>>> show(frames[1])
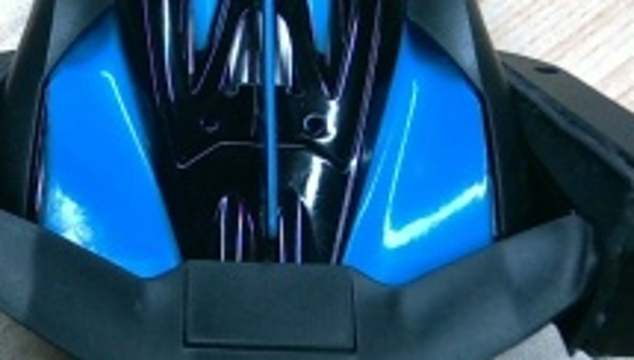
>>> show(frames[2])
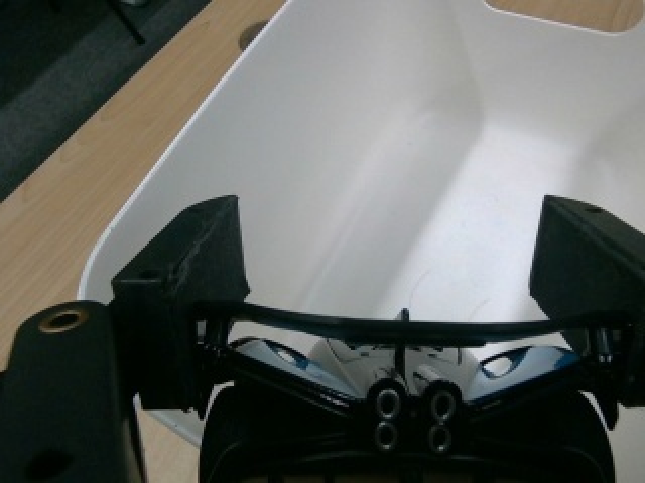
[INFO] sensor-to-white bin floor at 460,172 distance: 11.5 inches
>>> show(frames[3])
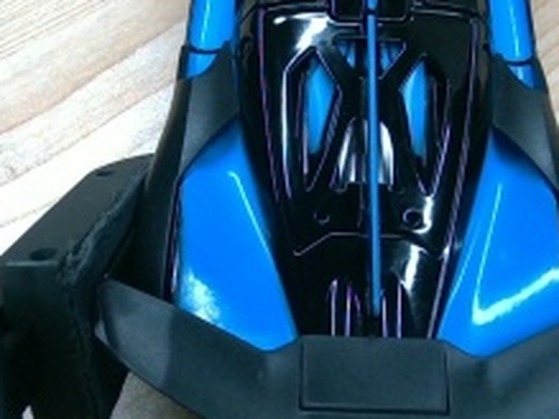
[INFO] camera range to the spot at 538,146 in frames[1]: 3.5 inches
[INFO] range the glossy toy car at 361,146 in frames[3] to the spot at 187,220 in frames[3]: 1.1 inches
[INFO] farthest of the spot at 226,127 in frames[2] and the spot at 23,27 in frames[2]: the spot at 23,27 in frames[2]
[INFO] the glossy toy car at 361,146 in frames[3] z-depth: 3.2 inches
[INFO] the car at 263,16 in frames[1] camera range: 3.2 inches
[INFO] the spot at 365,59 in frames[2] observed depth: 9.6 inches
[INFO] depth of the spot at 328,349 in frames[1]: 2.7 inches
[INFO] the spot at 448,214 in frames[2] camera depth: 11.0 inches
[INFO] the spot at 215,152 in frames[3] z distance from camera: 3.3 inches
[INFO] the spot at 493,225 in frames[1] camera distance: 3.2 inches
